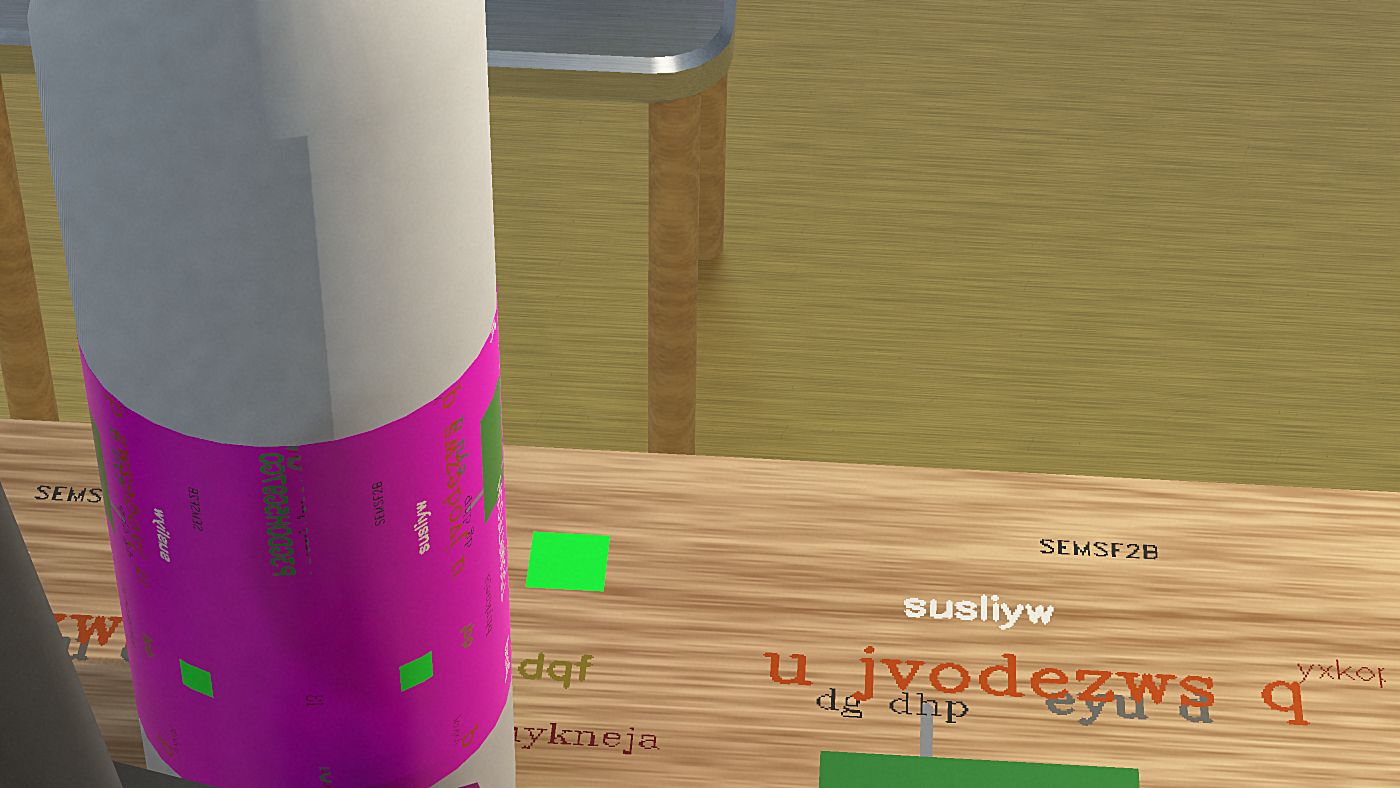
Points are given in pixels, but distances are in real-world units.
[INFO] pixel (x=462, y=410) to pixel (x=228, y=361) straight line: 6 cm
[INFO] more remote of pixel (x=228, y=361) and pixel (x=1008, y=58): pixel (x=1008, y=58)
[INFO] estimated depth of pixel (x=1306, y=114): 239 cm
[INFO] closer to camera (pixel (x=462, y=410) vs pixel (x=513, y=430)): pixel (x=462, y=410)
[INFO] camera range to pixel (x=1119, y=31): 247 cm
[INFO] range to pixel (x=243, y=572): 66 cm
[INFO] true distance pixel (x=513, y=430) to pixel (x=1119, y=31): 64 cm
